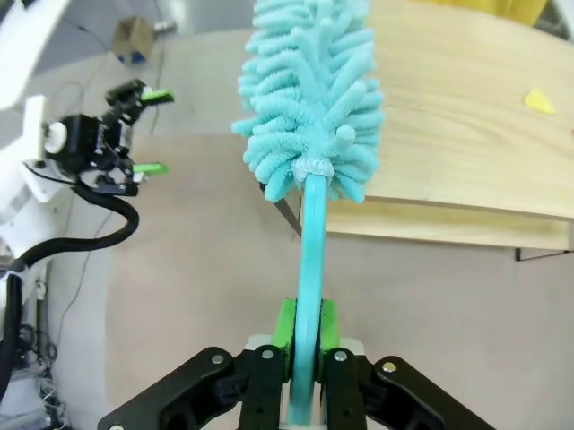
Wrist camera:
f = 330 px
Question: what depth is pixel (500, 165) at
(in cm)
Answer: 19.6

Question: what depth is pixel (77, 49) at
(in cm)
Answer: 99.3

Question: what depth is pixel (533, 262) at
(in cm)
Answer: 43.9

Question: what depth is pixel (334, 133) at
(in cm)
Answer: 13.2

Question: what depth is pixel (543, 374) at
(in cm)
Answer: 39.8

